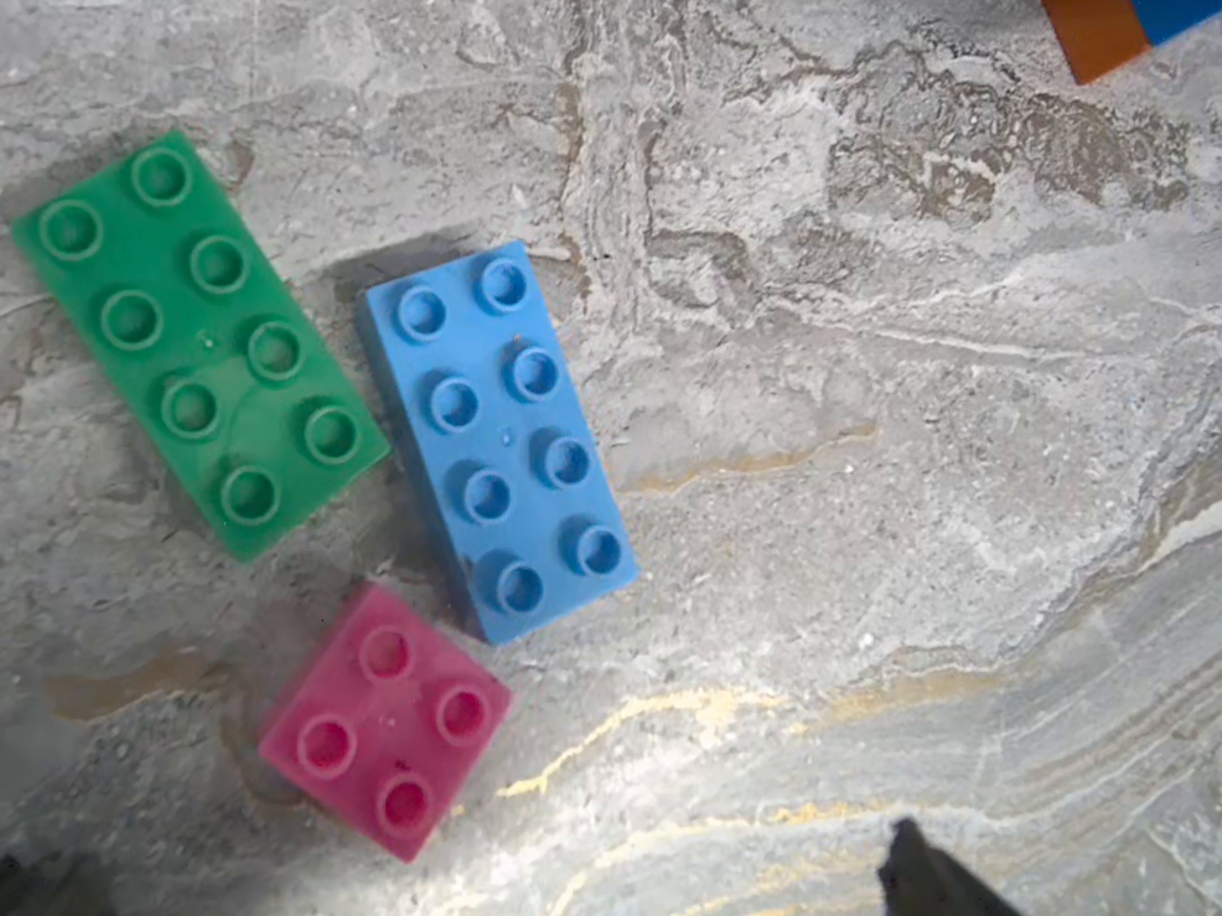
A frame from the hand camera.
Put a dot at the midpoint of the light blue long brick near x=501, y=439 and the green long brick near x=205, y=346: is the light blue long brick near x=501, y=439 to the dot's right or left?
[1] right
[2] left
1
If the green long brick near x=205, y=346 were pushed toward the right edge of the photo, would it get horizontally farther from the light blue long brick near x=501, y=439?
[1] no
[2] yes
1
